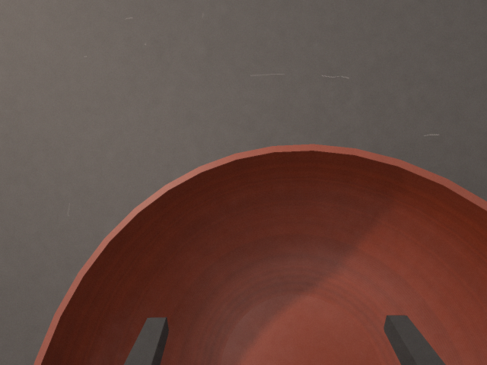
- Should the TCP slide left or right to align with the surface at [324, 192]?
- right
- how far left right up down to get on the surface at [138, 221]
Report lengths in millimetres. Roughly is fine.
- 56 mm to the left, 17 mm up
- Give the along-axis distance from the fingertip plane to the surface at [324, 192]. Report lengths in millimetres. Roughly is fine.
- ~51 mm
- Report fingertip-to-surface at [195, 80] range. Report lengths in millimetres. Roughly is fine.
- ~184 mm
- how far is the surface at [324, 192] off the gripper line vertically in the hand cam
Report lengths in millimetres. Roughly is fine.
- 25 mm up
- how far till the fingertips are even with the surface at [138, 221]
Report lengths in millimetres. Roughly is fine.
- ~37 mm
